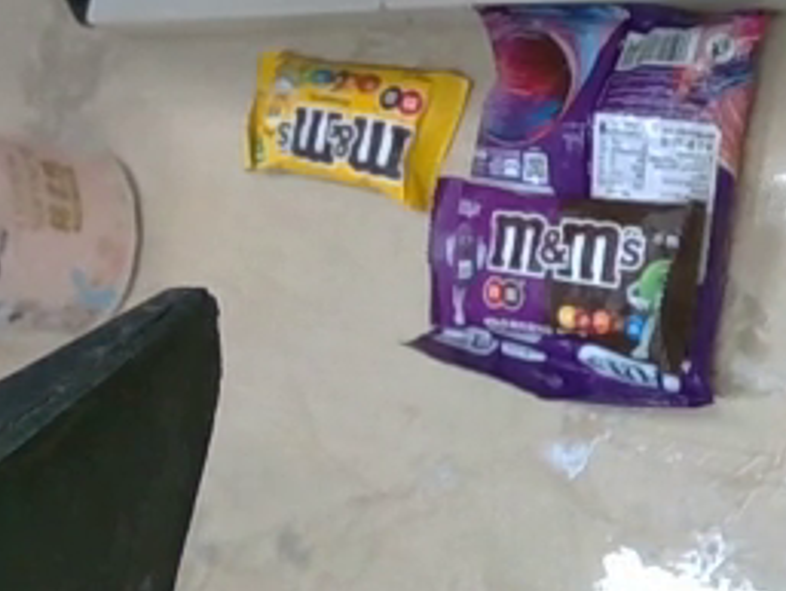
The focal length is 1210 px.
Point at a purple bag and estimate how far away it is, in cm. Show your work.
Location: (619, 105)
Edges: (558, 395), (616, 7)
Size in the image = √((616 − 558)² + (395 − 7)²) = 392 px
Real size ≈ 15.5 cm
Depth = focal length × real size / size in the image = 1210 × 15.5 / 392 = 47.8 cm
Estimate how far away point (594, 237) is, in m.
0.450
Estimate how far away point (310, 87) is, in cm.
58.2
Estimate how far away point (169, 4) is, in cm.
64.5
